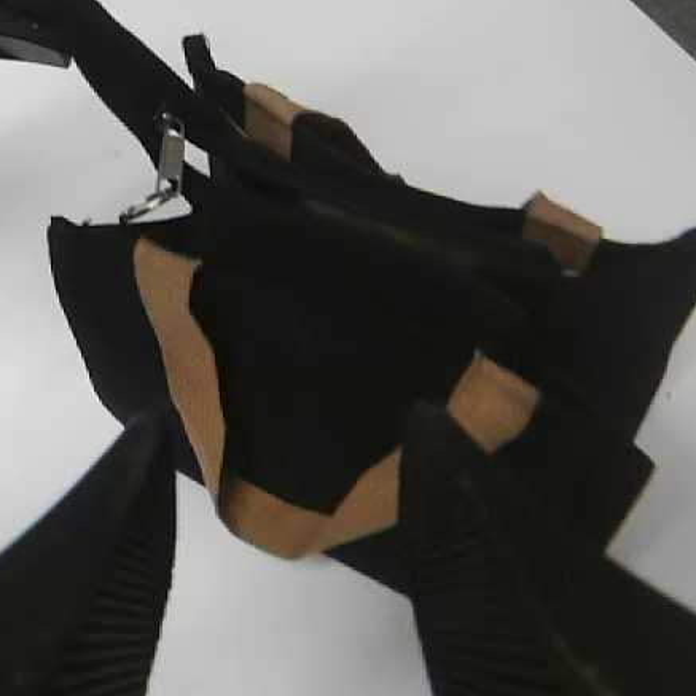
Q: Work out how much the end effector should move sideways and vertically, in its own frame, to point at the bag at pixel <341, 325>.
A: right 0.023 m and down 0.052 m
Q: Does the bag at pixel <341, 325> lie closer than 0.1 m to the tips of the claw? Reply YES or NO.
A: NO
